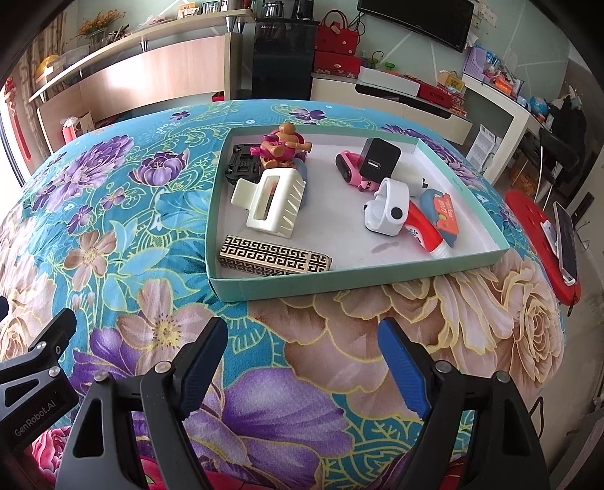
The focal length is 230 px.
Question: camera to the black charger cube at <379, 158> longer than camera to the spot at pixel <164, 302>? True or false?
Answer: True

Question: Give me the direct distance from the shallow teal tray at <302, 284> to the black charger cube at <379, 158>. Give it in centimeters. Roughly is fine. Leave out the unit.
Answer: 14

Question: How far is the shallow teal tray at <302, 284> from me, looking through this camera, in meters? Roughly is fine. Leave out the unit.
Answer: 0.15

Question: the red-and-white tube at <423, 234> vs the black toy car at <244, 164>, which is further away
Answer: black toy car

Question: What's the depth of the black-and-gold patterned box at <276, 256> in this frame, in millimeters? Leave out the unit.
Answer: 161

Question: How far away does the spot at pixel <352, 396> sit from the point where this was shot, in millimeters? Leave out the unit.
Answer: 123

